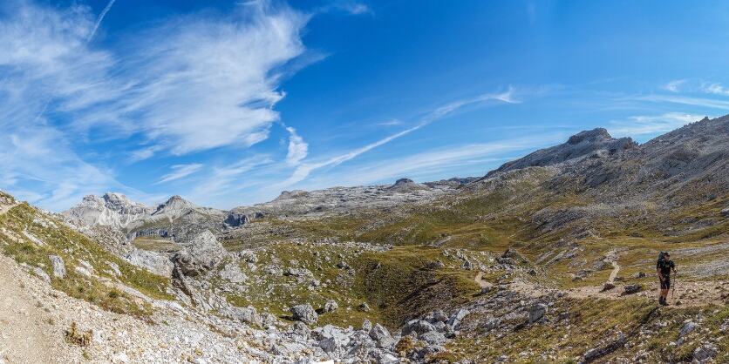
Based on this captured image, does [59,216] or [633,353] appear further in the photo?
[59,216]

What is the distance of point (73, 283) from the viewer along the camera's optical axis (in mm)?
27812

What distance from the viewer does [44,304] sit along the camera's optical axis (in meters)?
22.5

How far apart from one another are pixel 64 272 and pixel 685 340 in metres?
43.5

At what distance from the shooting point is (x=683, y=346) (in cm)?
1886

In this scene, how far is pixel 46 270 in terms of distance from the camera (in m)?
27.2

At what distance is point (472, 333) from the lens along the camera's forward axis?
1593 inches

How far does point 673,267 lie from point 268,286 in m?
66.3

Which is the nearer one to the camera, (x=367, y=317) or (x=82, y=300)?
(x=82, y=300)

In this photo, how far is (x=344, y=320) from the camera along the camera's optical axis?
62.2 metres

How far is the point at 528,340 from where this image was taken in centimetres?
3188

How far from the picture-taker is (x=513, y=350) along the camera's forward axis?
31.0m

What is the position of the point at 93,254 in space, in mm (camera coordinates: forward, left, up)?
(38469, 30062, -8084)

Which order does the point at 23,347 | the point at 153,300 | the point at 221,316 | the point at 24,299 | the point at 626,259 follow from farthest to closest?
the point at 626,259 → the point at 221,316 → the point at 153,300 → the point at 24,299 → the point at 23,347

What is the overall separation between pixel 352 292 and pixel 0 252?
59.2m

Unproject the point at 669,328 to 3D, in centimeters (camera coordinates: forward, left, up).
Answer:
(2145, -1887, -910)

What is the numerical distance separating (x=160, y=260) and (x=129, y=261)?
9.40 meters

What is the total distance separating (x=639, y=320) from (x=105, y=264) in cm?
4938

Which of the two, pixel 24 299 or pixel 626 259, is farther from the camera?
pixel 626 259

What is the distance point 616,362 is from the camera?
21266 mm

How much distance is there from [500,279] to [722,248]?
43828 mm

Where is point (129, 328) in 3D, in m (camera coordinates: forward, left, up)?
(25.14, 17.05, -10.66)

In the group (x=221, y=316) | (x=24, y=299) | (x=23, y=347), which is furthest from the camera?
(x=221, y=316)
